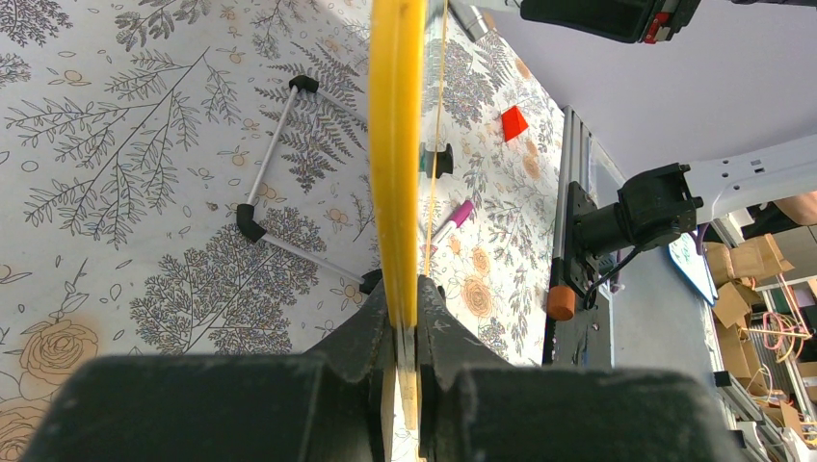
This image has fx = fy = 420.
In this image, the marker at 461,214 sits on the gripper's right.
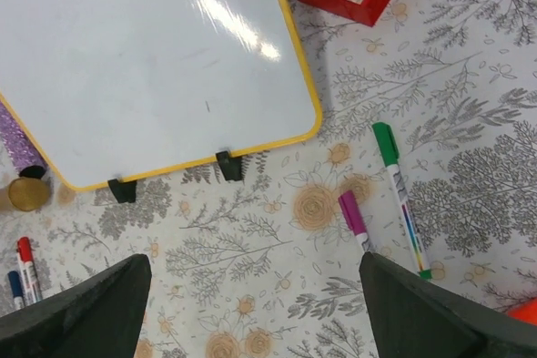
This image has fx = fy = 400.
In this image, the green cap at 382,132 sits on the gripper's right.
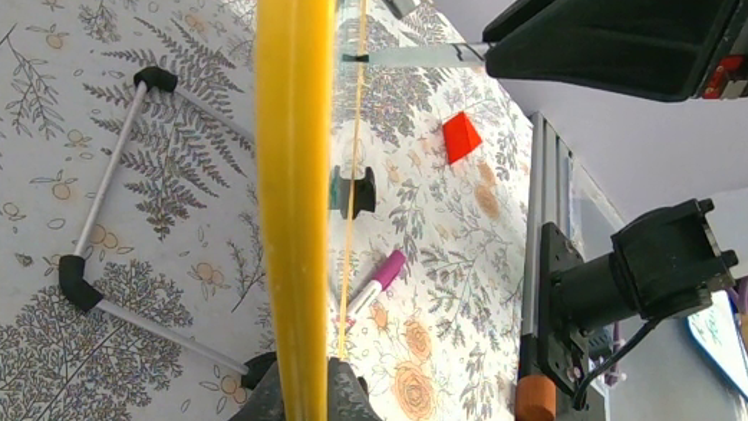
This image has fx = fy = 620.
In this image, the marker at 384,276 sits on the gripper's right.
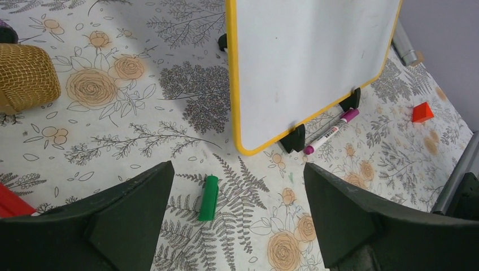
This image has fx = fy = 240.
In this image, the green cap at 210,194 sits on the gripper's left.
